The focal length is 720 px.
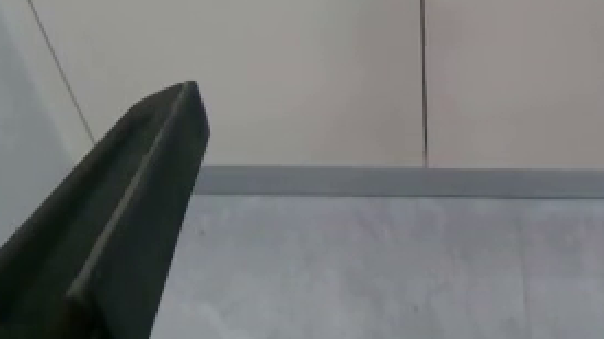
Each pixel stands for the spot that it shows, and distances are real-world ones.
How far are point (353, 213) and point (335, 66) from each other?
287mm

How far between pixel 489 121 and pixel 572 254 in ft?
0.763

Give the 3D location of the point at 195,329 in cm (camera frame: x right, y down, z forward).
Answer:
(-12.7, 19.7, 92.2)

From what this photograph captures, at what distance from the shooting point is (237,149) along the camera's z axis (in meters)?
0.936

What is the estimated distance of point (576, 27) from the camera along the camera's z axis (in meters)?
0.706

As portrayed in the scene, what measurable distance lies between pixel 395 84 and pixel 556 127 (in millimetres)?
204

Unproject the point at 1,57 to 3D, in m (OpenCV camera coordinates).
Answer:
(-0.325, -0.124, 0.831)

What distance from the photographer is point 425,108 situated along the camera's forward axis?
2.720 ft

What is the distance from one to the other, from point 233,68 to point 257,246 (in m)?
0.283

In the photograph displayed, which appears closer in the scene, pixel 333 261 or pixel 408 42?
pixel 408 42

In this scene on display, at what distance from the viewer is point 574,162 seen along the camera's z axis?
0.853 metres

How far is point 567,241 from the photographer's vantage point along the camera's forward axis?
923 mm

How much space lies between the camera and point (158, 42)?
824 millimetres

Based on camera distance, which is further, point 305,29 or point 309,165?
point 309,165

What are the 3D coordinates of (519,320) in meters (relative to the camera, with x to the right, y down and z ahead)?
(0.268, 0.186, 0.851)

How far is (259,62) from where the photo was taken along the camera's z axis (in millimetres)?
820

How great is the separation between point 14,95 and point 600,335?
0.738 m

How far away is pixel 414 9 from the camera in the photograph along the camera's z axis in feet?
2.390

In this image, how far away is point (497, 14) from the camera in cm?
71.3

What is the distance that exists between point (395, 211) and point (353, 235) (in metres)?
0.073
